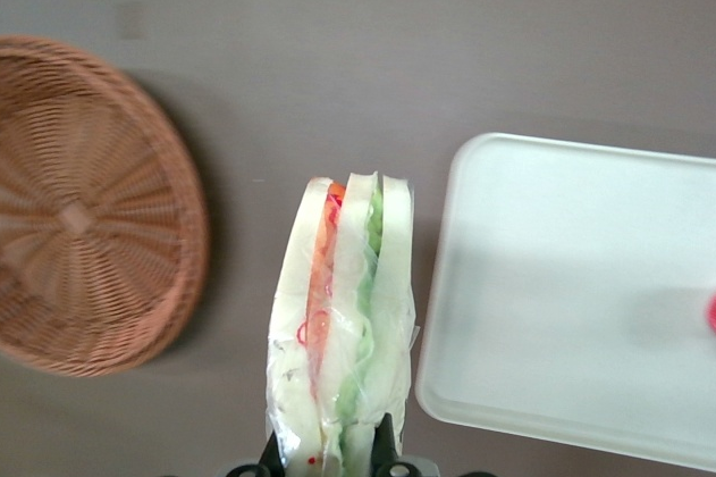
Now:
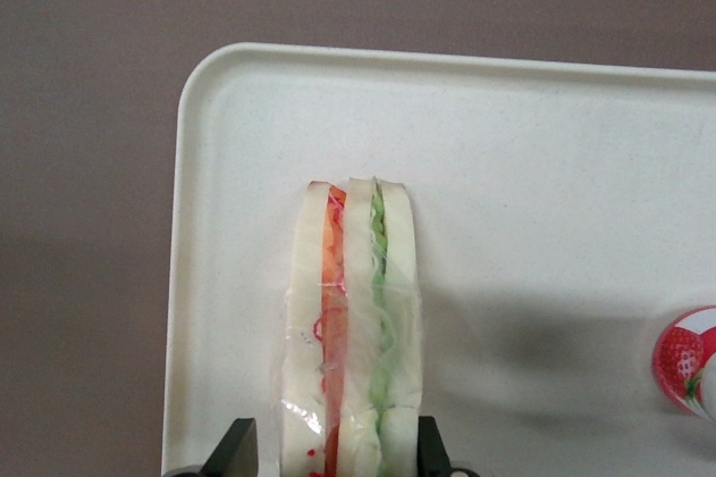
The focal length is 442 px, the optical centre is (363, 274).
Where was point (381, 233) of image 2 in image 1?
moved
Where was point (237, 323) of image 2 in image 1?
[470, 285]
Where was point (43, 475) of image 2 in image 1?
hidden
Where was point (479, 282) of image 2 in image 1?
[617, 265]
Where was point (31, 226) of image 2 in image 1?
hidden
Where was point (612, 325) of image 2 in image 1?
[689, 290]
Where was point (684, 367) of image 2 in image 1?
out of view
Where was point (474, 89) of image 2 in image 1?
[627, 159]
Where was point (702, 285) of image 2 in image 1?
out of view
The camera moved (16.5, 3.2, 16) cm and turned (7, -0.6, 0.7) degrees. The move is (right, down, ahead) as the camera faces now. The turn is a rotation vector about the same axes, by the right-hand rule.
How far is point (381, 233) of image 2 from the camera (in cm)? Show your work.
Same point in image 1: it moved, so can't triangulate
Depth by eye ≈ 16.1 cm
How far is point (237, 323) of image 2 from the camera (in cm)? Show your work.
Same point in image 1: (470, 285)
Lens distortion: small
With the camera's turn undone = (470, 285) rotated by (-7, 0.6, -0.7) degrees = (477, 338)
Parallax in x = 477 - 237 = 240 px
Pixels from centre = 477 - 363 = 114 px
Depth = (focal length * move right - pixels from centre * move ahead) / parallax = (442 * 16.5 - 114 * 16) / 240 = (7293 - 1824) / 240 = 5469 / 240 = 22.8 cm
